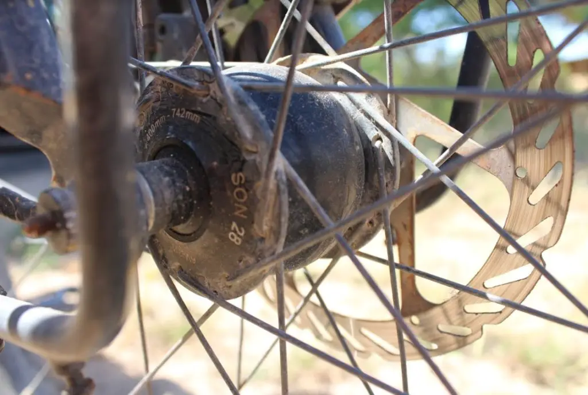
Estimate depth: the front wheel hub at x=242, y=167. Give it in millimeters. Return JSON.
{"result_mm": 225}
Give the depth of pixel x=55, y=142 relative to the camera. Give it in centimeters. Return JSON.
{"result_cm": 24.1}
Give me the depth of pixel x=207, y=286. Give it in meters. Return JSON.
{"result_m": 0.248}
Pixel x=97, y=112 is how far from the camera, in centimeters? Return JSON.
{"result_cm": 16.0}
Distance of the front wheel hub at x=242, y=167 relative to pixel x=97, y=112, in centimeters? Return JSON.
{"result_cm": 6.9}
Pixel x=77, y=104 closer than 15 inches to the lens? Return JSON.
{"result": true}
